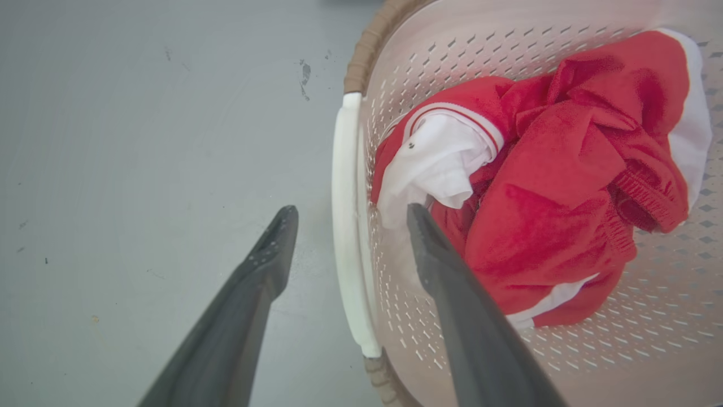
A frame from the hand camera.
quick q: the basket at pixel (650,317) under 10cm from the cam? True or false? False
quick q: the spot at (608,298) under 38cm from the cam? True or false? True
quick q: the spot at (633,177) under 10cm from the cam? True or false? False
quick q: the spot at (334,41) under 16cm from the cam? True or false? False
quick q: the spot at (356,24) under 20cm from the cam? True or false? False
